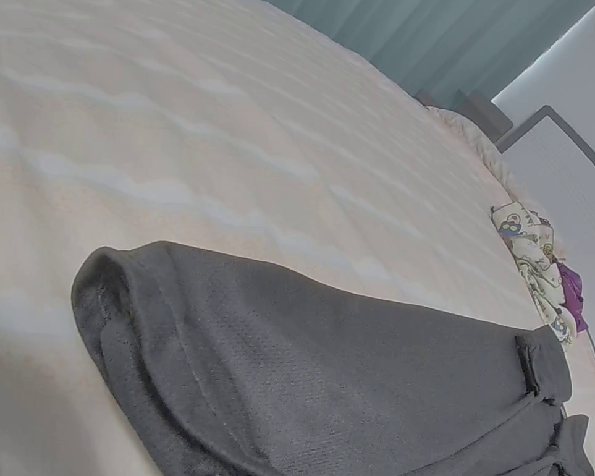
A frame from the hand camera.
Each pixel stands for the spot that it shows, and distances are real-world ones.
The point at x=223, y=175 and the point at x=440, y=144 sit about 83.8cm from each other.
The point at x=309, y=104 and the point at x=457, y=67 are 179.7cm apart.
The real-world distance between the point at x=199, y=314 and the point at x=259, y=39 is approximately 52.6cm.
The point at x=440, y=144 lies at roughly 87.7cm from the camera.
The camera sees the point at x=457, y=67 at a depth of 172.1cm.
